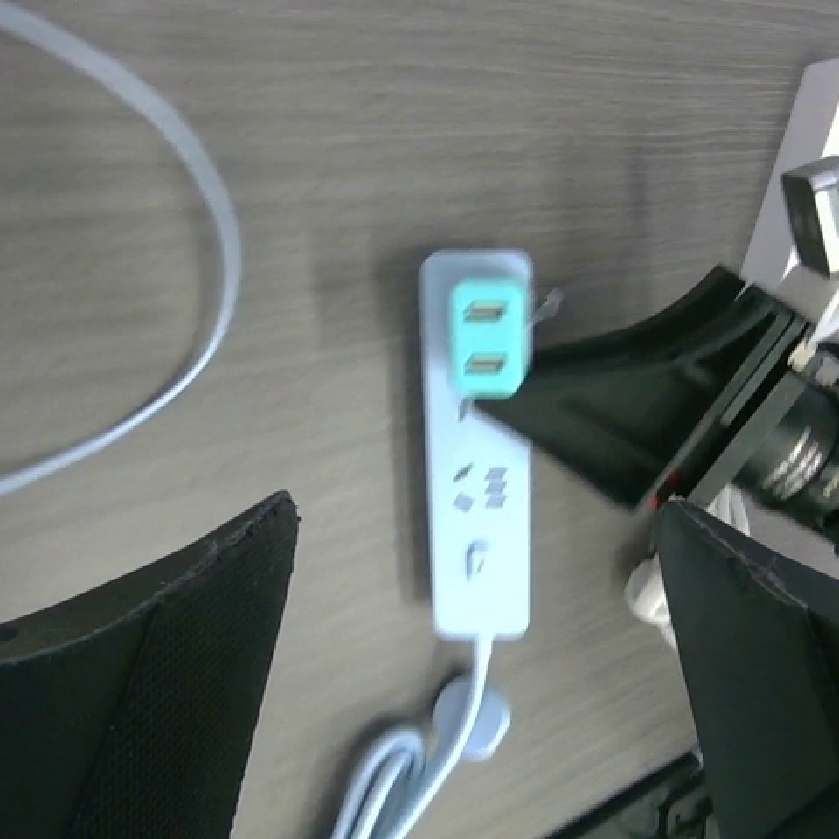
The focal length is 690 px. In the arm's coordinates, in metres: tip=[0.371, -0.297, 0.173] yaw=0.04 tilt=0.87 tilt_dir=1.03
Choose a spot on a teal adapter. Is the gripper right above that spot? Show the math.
Teal adapter: pixel (490, 310)
Spot straight below the gripper: (275, 407)
Gap right in the image ~ 0.053 m
Gap up in the image ~ 0.040 m
Image right, in the arm's axes = (cos(yaw), sin(yaw)) = (cos(0.04), sin(0.04)) = (0.999, 0.040)
Image up, in the arm's axes = (-sin(yaw), cos(yaw)) = (-0.040, 0.999)
Move = gap right * image right + gap up * image up = 0.053 * (0.999, 0.040) + 0.040 * (-0.040, 0.999) = (0.051, 0.042) m
New position = tip + move = (0.371, -0.297) + (0.051, 0.042) = (0.422, -0.255) m
Length of the move = sqrt(0.051**2 + 0.042**2) = 0.066 m
Lined up (within 0.02 m)? 0.066 >= 0.02, so no
